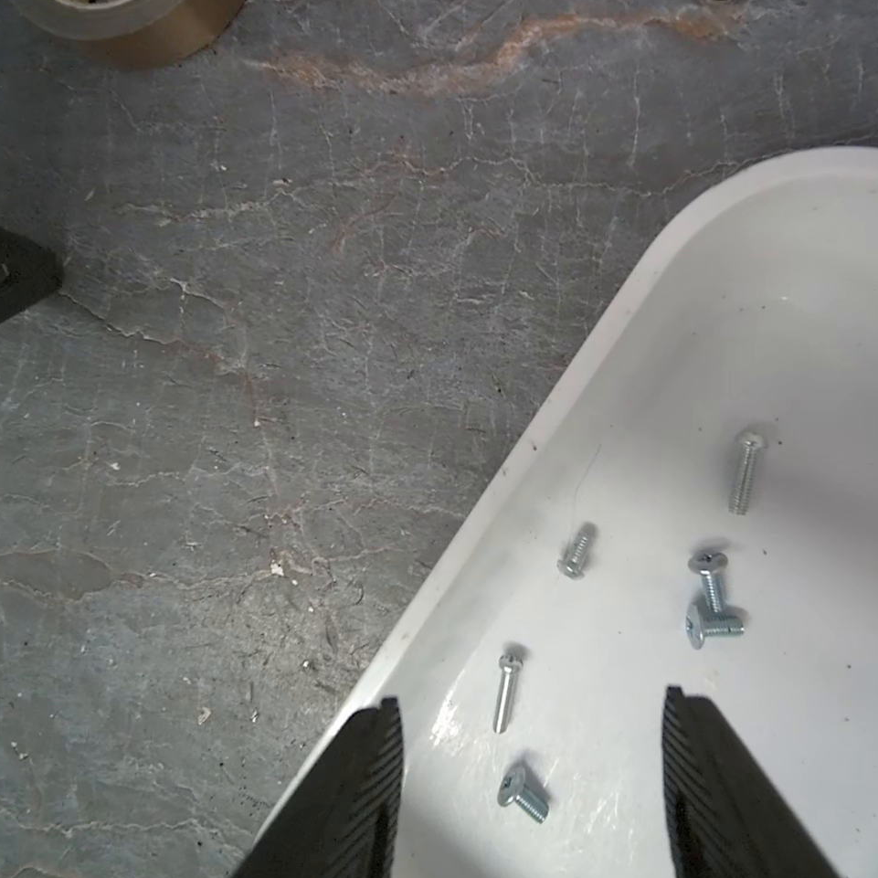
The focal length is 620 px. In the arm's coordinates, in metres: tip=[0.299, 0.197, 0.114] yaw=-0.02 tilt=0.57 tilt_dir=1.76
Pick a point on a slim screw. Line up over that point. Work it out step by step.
Slim screw: pixel (511, 663)
Spot straight below the gripper: (576, 606)
Gap right in the picture ~ -0.021 m
Gap up in the picture ~ -0.016 m
Picture right, in the arm's axes = (cos(yaw), sin(yaw)) = (cos(-0.02), sin(-0.02)) = (1.000, -0.020)
Picture up, in the arm's axes = (-sin(yaw), cos(yaw)) = (0.020, 1.000)
Move = gap right * picture right + gap up * picture up = -0.021 * (1.000, -0.020) + (-0.016) * (0.020, 1.000) = (-0.021, -0.016) m
New position = tip + move = (0.299, 0.197) + (-0.021, -0.016) = (0.278, 0.181) m
Distance to move = sqrt((-0.021)**2 + (-0.016)**2) = 0.026 m
Already lined up (within 0.02 m)? 0.026 >= 0.02, so no
